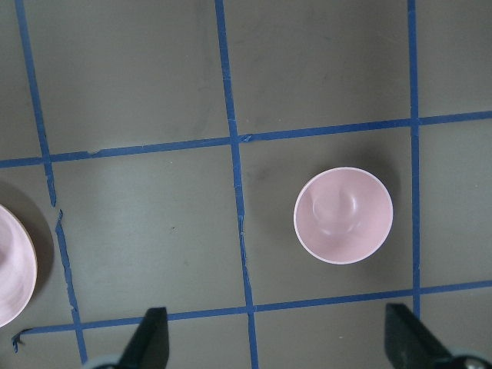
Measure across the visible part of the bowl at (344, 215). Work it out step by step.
Physical size ≈ 11.8 cm
Edge pixels: (343, 167), (343, 264)
Size in pixels = 264 - 167 = 97 px
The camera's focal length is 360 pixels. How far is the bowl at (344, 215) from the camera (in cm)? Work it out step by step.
Depth = focal length * physical size / size in pixels = 360 * 11.8 / 97 = 43.8 cm
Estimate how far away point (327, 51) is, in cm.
44.4
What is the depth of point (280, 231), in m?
0.48
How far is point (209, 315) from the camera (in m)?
0.50
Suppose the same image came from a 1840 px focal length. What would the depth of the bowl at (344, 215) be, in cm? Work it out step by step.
Depth = focal length * physical size / size in pixels = 1840 * 11.8 / 97 = 223.8 cm
